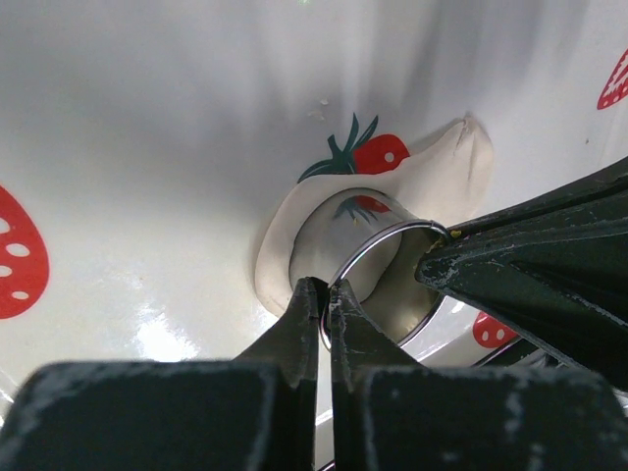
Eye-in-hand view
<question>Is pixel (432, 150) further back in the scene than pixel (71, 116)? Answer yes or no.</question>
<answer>yes</answer>
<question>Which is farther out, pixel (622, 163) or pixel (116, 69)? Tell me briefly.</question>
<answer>Comparing pixel (116, 69) and pixel (622, 163), the more distant object is pixel (622, 163).</answer>
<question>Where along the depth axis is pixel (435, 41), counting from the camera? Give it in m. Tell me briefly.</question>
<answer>The range from the camera to pixel (435, 41) is 0.147 meters.</answer>
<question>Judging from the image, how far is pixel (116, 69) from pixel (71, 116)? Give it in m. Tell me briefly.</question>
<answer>The distance of pixel (116, 69) from pixel (71, 116) is about 0.016 meters.</answer>
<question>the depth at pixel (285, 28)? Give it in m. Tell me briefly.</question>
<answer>The estimated depth of pixel (285, 28) from the camera is 0.121 meters.</answer>
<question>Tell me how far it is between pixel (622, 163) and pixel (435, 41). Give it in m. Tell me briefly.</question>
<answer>The distance of pixel (622, 163) from pixel (435, 41) is about 0.074 meters.</answer>
